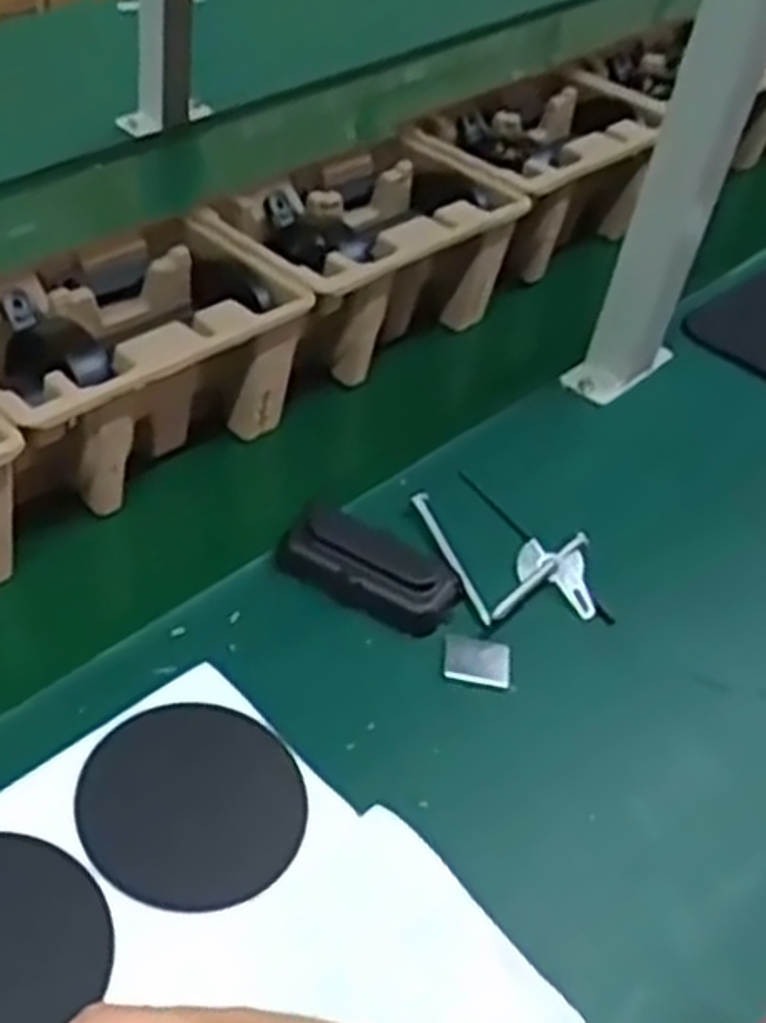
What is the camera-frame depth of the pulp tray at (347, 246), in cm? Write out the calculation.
Edge pixels: (203, 214), (529, 202)
Real span across the view ≈ 24.9 cm
Span in pixels = √((529 - 203)² + (214 - 202)²) = 326 px
Focal length ≈ 1090 px
Depth = focal length · real span / span in pixels = 1090 · 24.9 / 326 = 83.3 cm
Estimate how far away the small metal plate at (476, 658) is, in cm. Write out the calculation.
Edge pixels: (443, 656), (510, 667)
Real span across the view ≈ 3.9 cm
Span in pixels = √((510 - 443)² + (667 - 656)²) = 68 px
Depth = focal length · real span / span in pixels = 1090 · 3.9 / 68 = 62.5 cm
